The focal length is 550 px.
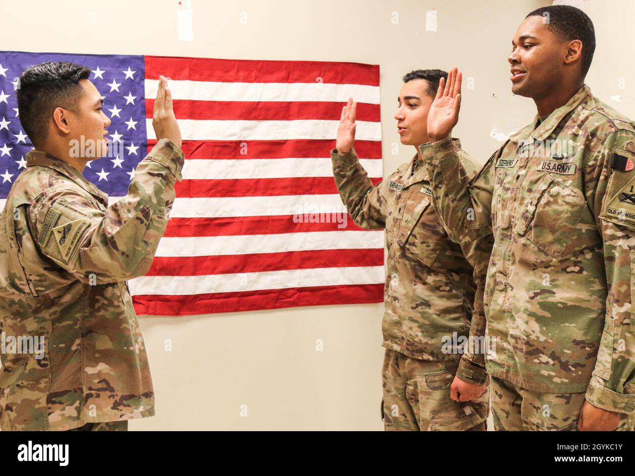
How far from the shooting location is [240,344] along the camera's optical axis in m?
2.79

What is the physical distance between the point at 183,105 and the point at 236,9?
21.7 inches

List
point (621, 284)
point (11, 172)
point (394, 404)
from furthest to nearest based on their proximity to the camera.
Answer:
point (11, 172) → point (394, 404) → point (621, 284)

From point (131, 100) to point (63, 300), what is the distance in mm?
1401

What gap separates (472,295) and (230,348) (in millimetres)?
1310

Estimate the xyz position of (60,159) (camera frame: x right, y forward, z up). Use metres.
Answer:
(-0.74, 1.59, 0.23)

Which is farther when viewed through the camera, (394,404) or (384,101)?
(384,101)

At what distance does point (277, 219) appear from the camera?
2792 millimetres

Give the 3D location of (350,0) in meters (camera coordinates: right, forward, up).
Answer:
(0.17, 2.86, 1.24)

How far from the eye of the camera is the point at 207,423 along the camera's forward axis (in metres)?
2.74

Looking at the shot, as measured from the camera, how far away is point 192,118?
268 cm

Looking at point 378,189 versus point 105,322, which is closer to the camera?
point 105,322

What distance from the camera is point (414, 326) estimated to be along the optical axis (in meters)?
2.02

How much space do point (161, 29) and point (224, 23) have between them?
30 centimetres

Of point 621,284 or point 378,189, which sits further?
point 378,189

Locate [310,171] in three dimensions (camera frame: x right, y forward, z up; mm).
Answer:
(-35, 2828, 346)

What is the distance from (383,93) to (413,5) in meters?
0.50

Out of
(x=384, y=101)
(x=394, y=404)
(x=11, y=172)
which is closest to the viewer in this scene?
(x=394, y=404)

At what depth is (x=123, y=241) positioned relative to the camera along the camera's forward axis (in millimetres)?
1363

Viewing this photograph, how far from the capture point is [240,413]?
9.17 ft

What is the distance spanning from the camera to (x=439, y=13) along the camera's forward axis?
2.97 metres

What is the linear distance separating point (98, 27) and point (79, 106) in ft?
3.82

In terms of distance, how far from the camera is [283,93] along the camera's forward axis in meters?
2.79
